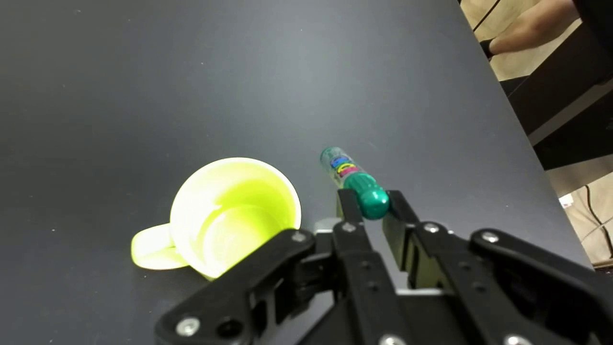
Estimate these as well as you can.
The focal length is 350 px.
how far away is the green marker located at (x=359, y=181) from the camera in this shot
Roughly 17.1 centimetres.
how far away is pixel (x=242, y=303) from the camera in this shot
Roughly 9.0 centimetres.
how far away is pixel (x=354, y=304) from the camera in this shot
Roughly 8.3 centimetres.
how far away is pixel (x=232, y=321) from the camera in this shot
Roughly 8.6 centimetres.
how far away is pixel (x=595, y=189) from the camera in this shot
Roughly 125.0 centimetres.
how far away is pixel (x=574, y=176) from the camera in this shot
Roughly 86.5 centimetres.
